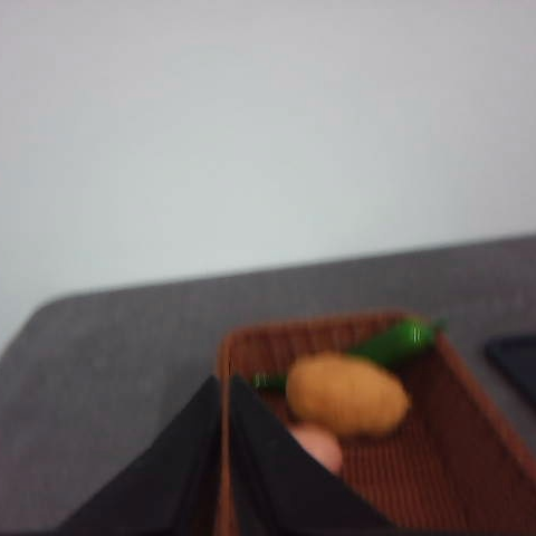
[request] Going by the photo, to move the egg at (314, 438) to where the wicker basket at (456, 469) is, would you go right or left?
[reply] Right.
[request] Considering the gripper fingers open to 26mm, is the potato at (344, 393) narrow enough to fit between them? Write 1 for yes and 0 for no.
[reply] 0
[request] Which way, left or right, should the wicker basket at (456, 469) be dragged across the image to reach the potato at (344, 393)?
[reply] Left.
